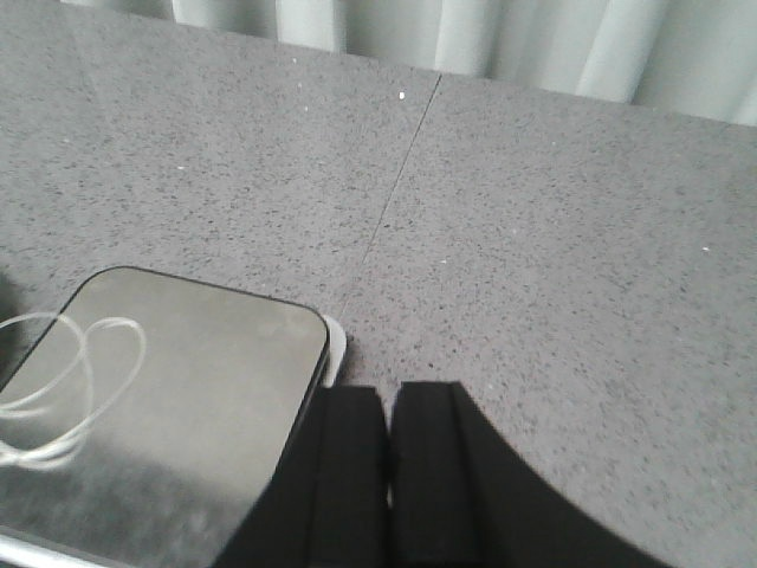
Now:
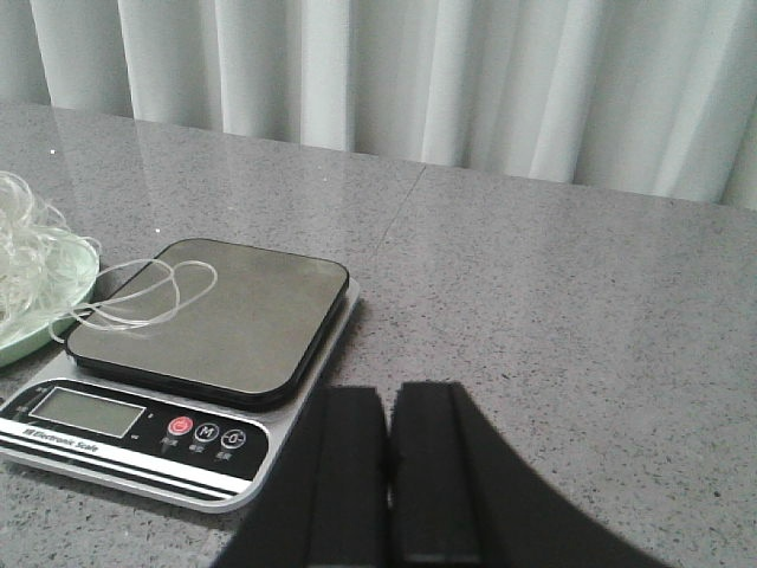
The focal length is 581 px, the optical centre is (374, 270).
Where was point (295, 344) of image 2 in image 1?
[250, 487]
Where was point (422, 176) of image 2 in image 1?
[435, 98]
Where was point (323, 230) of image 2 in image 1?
[303, 205]
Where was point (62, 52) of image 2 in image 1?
out of view
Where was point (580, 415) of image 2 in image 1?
hidden
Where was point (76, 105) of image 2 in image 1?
out of view
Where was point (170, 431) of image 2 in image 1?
out of view
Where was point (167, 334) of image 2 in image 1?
[72, 471]
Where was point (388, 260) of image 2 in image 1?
[387, 260]
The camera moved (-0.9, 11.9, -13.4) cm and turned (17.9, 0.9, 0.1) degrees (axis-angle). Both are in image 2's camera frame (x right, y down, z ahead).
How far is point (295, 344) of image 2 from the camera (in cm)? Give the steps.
Same point in image 1: (250, 487)
Lens distortion: small
Corrected for the turn = (250, 487) rotated by (-17.9, -0.9, -0.1) degrees = (216, 732)
Shift in y = 732 - 344 = 388 px
Pixels from centre = 732 - 270 = 462 px
Depth = (focal length * move down - pixels from centre * move ahead) / shift = (581 * 11.9 - 462 * (-13.4)) / 388 = (6913.9 - (-6190.8)) / 388 = 13104.7 / 388 = 33.8 cm
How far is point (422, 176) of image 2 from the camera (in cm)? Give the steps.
Same point in image 1: (435, 98)
Lens distortion: small
Corrected for the turn = (435, 98) rotated by (-17.9, -0.9, -0.1) degrees = (423, 284)
Shift in y = 284 - 176 = 108 px
Pixels from centre = 284 - 270 = 14 px
Depth = (focal length * move down - pixels from centre * move ahead) / shift = (581 * 11.9 - 14 * (-13.4)) / 108 = (6913.9 - (-187.6)) / 108 = 7101.5 / 108 = 65.8 cm
